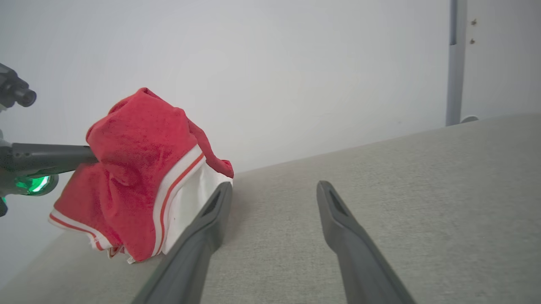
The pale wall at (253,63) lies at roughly 46.0 centimeters from the camera.
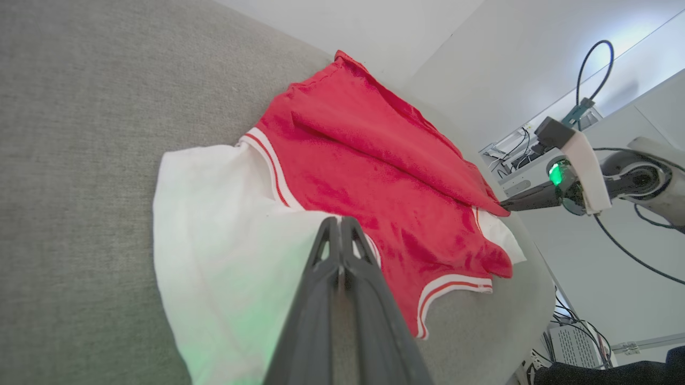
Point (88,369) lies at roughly 10.1 centimeters from the camera.
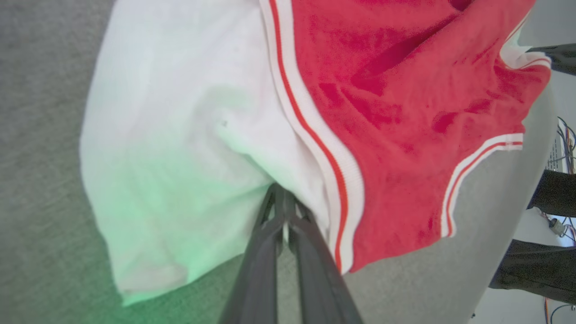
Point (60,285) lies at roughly 8.5 centimeters from the camera.
